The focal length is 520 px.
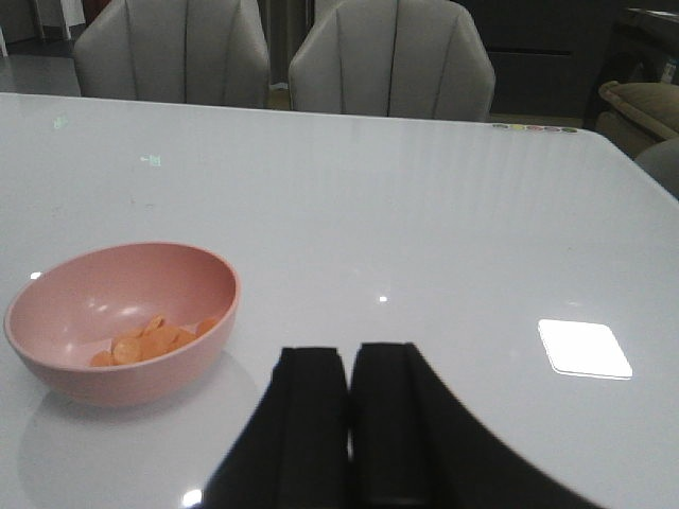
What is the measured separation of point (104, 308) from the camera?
370 millimetres

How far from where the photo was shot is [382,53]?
1219 millimetres

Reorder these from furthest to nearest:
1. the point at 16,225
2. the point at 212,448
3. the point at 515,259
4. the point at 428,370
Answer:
the point at 16,225
the point at 515,259
the point at 212,448
the point at 428,370

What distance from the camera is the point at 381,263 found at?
48.3 cm

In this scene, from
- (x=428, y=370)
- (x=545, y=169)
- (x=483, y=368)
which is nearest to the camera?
(x=428, y=370)

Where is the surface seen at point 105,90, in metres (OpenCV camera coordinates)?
(-0.546, -0.350, 1.200)

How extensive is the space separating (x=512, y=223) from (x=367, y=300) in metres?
0.22

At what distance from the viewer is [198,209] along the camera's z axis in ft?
1.87

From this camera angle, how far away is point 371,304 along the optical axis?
427mm

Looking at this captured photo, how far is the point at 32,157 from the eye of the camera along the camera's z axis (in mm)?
707

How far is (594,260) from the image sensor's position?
50.4 centimetres

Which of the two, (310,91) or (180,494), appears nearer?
(180,494)

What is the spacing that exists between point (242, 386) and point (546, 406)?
200mm

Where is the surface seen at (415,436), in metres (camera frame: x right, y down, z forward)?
(0.012, 0.032, 0.088)

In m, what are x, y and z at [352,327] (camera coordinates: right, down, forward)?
(0.007, 0.065, 0.401)

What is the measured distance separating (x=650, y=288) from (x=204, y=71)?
109.1 cm

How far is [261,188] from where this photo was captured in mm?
625

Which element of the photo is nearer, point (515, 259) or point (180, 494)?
point (180, 494)

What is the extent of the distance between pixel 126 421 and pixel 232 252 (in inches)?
8.01

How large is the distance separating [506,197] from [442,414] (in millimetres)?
566

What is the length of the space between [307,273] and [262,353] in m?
0.11

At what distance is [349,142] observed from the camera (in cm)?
77.1

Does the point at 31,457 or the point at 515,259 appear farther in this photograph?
the point at 515,259
